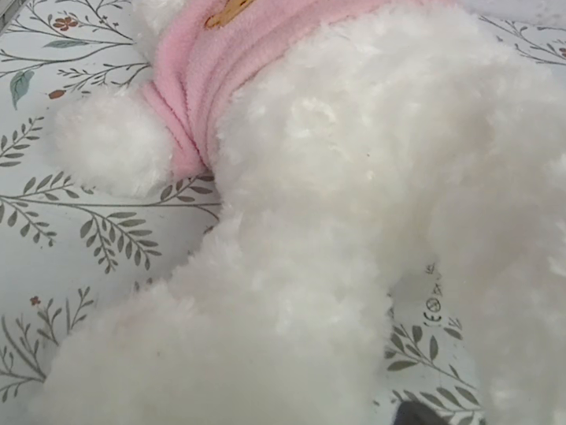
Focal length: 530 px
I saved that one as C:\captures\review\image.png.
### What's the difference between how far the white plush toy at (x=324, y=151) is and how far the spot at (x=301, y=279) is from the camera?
The depth of the white plush toy at (x=324, y=151) exceeds that of the spot at (x=301, y=279) by 3.0 cm.

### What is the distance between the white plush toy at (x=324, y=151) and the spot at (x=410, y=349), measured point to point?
Measured point to point, the white plush toy at (x=324, y=151) and the spot at (x=410, y=349) are 9.5 cm apart.

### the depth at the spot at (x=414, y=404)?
From the lens, the spot at (x=414, y=404) is about 10.3 cm away.

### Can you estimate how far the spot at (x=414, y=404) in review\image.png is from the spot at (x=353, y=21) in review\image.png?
The direct distance between the spot at (x=353, y=21) in review\image.png and the spot at (x=414, y=404) in review\image.png works out to 12.9 cm.

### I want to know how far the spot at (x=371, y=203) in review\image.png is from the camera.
Along the camera's viewing axis, the spot at (x=371, y=203) in review\image.png is 18.0 cm out.

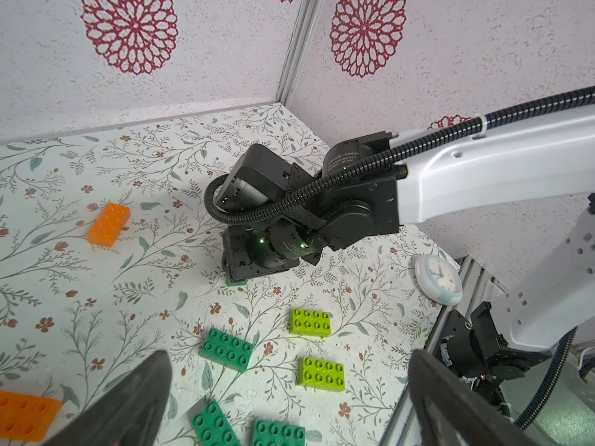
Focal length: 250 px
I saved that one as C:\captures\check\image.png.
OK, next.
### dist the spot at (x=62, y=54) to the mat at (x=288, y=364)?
The distance separating the spot at (x=62, y=54) and the mat at (x=288, y=364) is roughly 62.4 cm.

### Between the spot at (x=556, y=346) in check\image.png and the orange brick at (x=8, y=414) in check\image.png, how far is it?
The spot at (x=556, y=346) in check\image.png lies at a distance from the orange brick at (x=8, y=414) in check\image.png of about 61.6 cm.

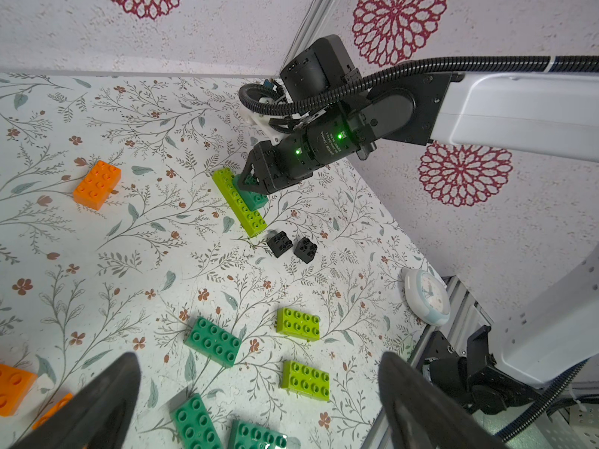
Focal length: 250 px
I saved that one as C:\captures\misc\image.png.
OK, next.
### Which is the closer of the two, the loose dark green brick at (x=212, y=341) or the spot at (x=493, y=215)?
The nearer to the camera, of the loose dark green brick at (x=212, y=341) and the spot at (x=493, y=215), is the loose dark green brick at (x=212, y=341).

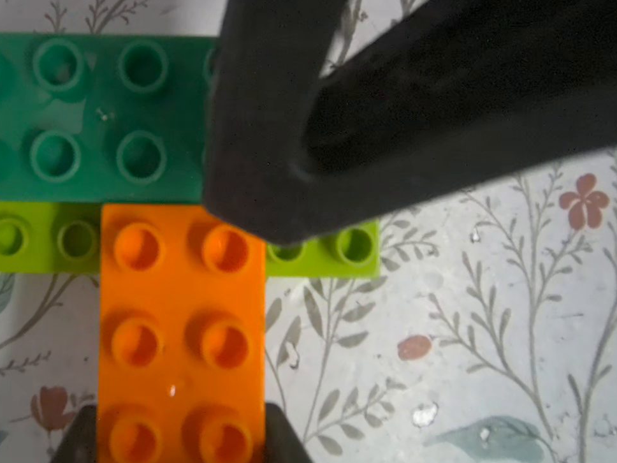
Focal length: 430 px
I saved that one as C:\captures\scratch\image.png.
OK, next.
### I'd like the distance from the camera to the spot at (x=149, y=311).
Along the camera's viewing axis, the spot at (x=149, y=311) is 7.5 cm out.

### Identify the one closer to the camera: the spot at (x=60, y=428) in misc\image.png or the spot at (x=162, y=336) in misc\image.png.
Comparing how far the spot at (x=60, y=428) in misc\image.png and the spot at (x=162, y=336) in misc\image.png are from the camera, the nearer is the spot at (x=60, y=428) in misc\image.png.

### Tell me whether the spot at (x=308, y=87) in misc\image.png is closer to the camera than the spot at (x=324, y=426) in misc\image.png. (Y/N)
Y

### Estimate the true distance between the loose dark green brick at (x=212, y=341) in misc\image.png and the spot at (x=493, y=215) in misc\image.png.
The distance separating the loose dark green brick at (x=212, y=341) in misc\image.png and the spot at (x=493, y=215) in misc\image.png is roughly 65.0 cm.

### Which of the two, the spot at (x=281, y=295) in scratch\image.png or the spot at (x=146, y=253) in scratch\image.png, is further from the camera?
Comparing the spot at (x=146, y=253) in scratch\image.png and the spot at (x=281, y=295) in scratch\image.png, the more distant object is the spot at (x=281, y=295) in scratch\image.png.

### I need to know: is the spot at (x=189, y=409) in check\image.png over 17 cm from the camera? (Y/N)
Y

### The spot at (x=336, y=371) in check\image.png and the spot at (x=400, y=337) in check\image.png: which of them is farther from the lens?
Of the spot at (x=336, y=371) in check\image.png and the spot at (x=400, y=337) in check\image.png, the one with the larger depth is the spot at (x=400, y=337) in check\image.png.

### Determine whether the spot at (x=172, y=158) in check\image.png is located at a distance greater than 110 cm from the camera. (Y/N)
N

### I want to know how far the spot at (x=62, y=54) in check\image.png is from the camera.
The distance between the lens and the spot at (x=62, y=54) in check\image.png is 43.0 cm.

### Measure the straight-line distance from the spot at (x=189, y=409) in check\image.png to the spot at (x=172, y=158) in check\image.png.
As the crow flies, the spot at (x=189, y=409) in check\image.png to the spot at (x=172, y=158) in check\image.png is 42.7 cm.

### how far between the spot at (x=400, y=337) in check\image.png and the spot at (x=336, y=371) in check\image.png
Measured point to point, the spot at (x=400, y=337) in check\image.png and the spot at (x=336, y=371) in check\image.png are 15.9 cm apart.

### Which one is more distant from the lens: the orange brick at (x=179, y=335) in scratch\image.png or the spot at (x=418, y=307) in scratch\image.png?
Of the two, the orange brick at (x=179, y=335) in scratch\image.png and the spot at (x=418, y=307) in scratch\image.png, the farther is the spot at (x=418, y=307) in scratch\image.png.

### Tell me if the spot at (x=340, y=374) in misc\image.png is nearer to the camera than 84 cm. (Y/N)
Y

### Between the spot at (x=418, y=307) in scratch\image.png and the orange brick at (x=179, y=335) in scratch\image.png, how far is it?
Measured in 3D, the distance from the orange brick at (x=179, y=335) in scratch\image.png to the spot at (x=418, y=307) in scratch\image.png is 7.7 cm.

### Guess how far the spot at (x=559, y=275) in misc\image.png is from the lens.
The spot at (x=559, y=275) in misc\image.png has a depth from the camera of 60.1 cm.

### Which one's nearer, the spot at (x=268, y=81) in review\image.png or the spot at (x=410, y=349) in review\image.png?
In the comparison between the spot at (x=268, y=81) in review\image.png and the spot at (x=410, y=349) in review\image.png, the closer to the camera is the spot at (x=268, y=81) in review\image.png.

